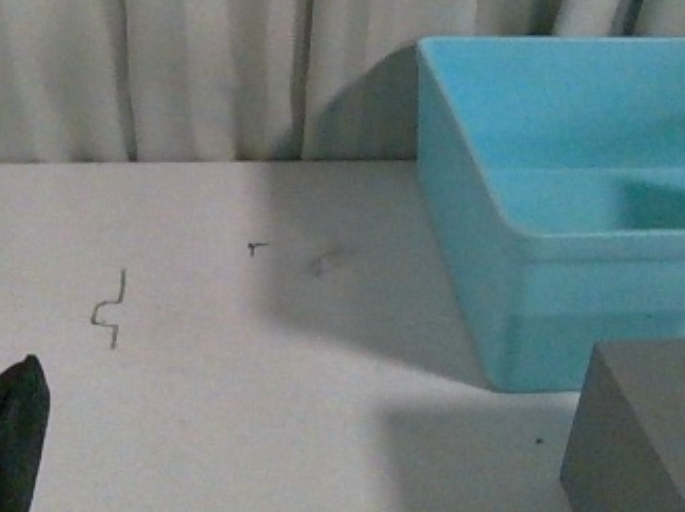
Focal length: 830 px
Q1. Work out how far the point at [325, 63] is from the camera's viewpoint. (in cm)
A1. 55.6 cm

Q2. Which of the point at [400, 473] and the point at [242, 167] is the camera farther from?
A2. the point at [242, 167]

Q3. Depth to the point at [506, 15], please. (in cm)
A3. 56.6 cm

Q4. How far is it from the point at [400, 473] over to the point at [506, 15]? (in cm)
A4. 33.0 cm

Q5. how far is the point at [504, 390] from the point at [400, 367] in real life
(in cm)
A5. 5.4 cm

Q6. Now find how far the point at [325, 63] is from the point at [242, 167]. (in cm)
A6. 10.3 cm

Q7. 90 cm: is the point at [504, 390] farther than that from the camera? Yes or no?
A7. no

